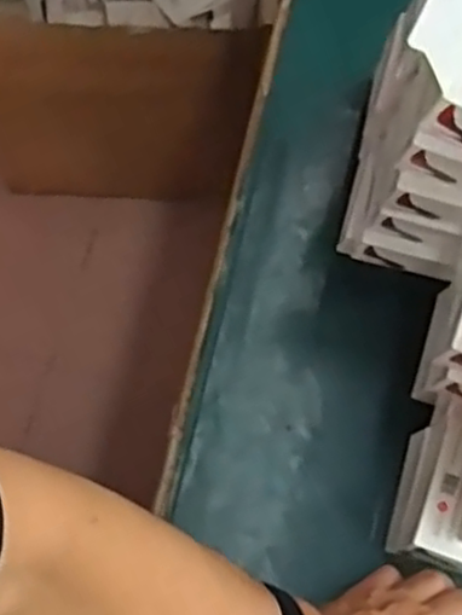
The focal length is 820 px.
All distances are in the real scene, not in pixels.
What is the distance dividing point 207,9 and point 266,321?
0.989m

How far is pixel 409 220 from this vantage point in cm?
60.8

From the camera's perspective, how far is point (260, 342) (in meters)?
0.697

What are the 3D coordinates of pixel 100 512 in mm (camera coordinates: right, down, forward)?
(-61, 97, 379)

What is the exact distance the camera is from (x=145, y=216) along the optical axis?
156.8cm

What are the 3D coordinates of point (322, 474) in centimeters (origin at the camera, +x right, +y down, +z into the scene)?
(7.2, 13.3, 64.4)

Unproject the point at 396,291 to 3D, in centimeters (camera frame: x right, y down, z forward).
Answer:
(14.3, -1.2, 72.2)

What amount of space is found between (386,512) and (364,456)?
49 millimetres

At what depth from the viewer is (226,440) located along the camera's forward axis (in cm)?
65.1

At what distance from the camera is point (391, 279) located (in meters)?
0.726

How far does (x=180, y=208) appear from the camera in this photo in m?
1.537

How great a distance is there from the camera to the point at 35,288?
63.17 inches

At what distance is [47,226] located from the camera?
1.585 metres

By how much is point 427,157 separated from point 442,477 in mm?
219

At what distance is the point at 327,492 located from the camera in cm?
63.5

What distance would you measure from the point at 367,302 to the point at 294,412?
0.411 feet
